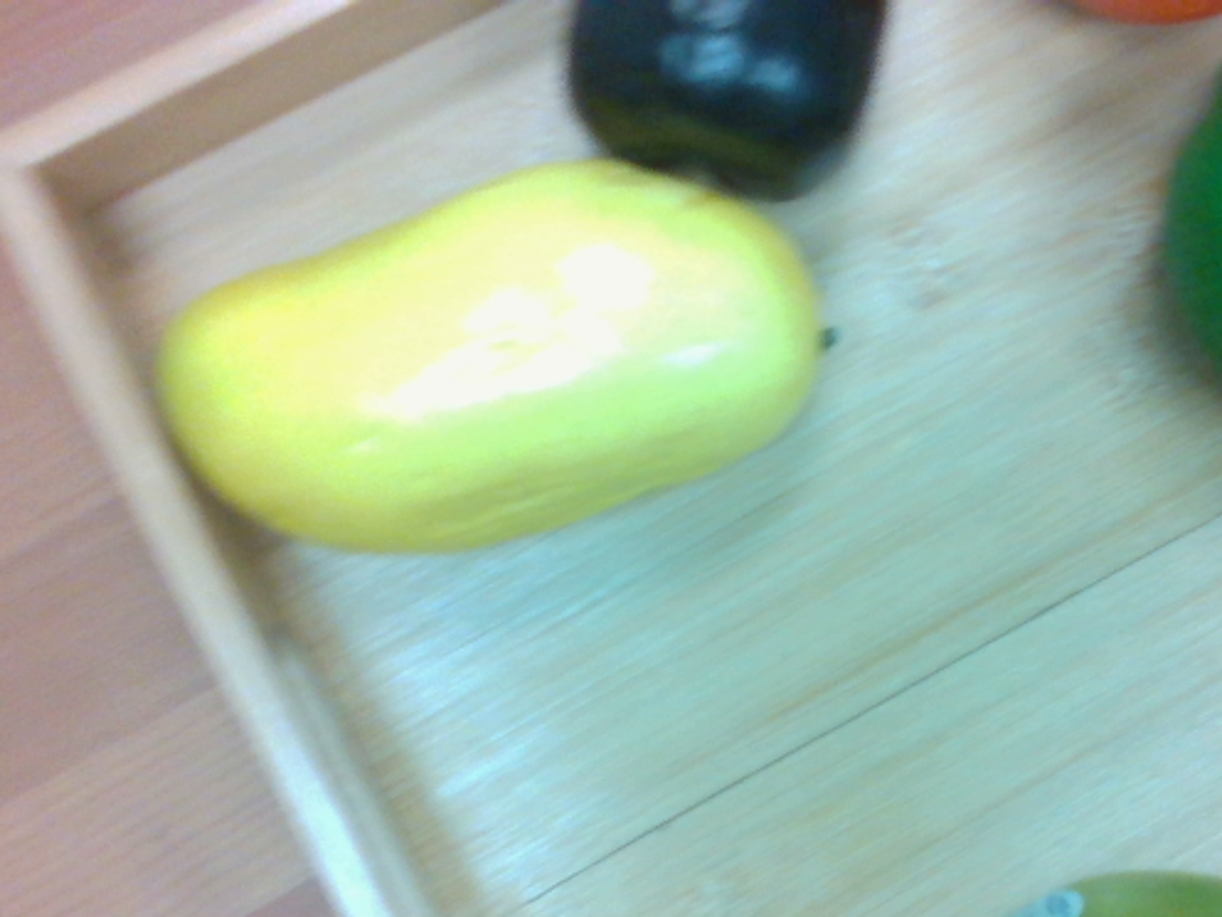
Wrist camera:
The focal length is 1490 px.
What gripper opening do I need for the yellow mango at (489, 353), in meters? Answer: About 0.057m.
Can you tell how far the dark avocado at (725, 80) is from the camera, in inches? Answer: Depth: 9.8in.
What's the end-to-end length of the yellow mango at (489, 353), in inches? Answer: Somewhere around 4.4in.
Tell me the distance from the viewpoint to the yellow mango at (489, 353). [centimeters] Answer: The depth is 24.5cm.
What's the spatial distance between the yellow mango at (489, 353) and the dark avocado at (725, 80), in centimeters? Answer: roughly 6.0cm
